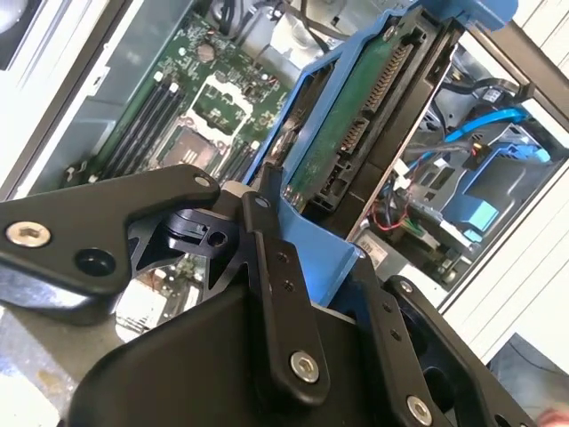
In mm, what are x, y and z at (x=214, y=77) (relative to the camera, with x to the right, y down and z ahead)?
(-80, -156, 408)

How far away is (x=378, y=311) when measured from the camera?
93 mm

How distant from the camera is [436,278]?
400mm

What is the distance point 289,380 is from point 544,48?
0.630 metres

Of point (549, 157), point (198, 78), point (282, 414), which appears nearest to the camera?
point (282, 414)

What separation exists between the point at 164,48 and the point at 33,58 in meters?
0.168

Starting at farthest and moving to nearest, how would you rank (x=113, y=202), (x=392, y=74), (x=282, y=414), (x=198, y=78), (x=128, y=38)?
(x=198, y=78) > (x=128, y=38) > (x=392, y=74) > (x=113, y=202) > (x=282, y=414)

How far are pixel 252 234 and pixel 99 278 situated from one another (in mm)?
43

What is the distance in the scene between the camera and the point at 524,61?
31.7 cm

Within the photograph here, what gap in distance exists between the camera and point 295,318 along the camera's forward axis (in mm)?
76

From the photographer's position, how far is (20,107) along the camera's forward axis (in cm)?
44.0

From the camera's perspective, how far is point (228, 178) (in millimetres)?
461

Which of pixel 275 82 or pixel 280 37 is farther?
pixel 275 82

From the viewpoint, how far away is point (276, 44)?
35.4cm

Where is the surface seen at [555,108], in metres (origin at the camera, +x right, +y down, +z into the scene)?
(0.259, -0.098, 0.332)

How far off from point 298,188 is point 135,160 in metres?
0.350

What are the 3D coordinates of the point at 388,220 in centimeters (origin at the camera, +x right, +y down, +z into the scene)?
(12.8, 1.0, 43.1)

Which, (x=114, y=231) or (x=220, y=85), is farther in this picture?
(x=220, y=85)

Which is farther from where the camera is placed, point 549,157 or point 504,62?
point 549,157

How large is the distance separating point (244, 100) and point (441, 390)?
0.387m

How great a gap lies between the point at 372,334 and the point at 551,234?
2.166ft

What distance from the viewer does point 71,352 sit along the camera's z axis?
2.37 inches

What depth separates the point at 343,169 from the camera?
146 millimetres
